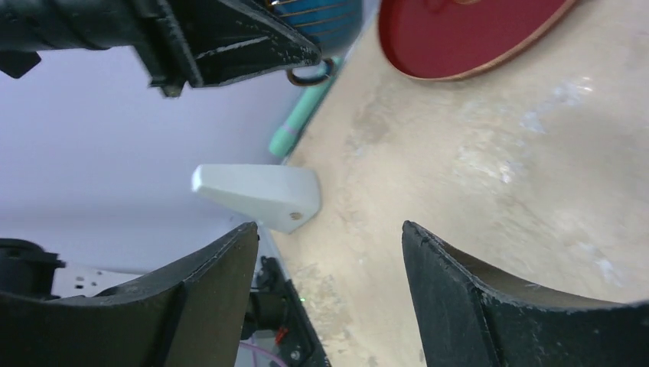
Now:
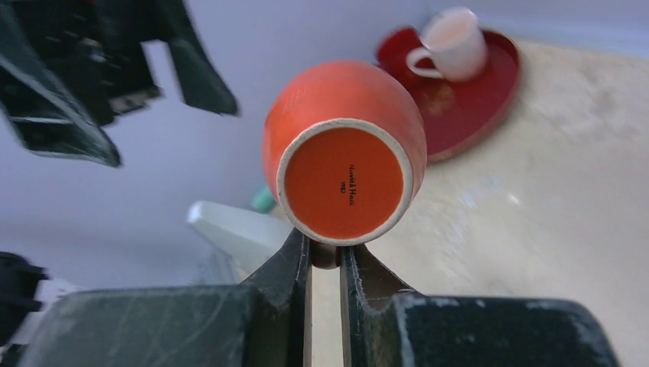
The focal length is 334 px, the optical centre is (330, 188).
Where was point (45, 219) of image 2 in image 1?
[62, 202]
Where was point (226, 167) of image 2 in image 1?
[231, 114]
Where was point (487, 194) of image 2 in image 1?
[560, 112]
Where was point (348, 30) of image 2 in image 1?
out of view
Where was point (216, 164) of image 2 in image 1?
[218, 112]
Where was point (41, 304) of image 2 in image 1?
hidden
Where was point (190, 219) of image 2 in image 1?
[193, 186]
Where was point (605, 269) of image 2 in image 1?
out of view
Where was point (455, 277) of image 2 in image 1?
[516, 230]
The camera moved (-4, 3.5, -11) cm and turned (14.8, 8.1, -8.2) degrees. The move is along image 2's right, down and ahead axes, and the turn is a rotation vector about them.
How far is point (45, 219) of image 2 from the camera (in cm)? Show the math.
In image 1: (62, 202)
Lens distortion: small
With the camera's turn undone = (62, 202) rotated by (-14.8, -8.1, 8.2) degrees = (-43, 250)
Disparity in x = -43 - 45 = -88 px
Pixels from centre = -43 - 330 = -373 px
Depth = (focal length * move right - pixels from centre * move ahead) / disparity = (334 * (-4) - (-373) * (-11)) / (-88) = (-1336 - 4103) / (-88) = -5439 / (-88) = 61.8 cm
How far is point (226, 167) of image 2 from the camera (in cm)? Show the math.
In image 1: (231, 114)
Lens distortion: small
With the camera's turn undone = (231, 114) rotated by (-14.8, -8.1, 8.2) degrees = (187, 183)
Disparity in x = 187 - 226 = -39 px
Pixels from centre = 187 - 330 = -143 px
Depth = (focal length * move right - pixels from centre * move ahead) / disparity = (334 * (-4) - (-143) * (-11)) / (-39) = (-1336 - 1573) / (-39) = -2909 / (-39) = 74.6 cm
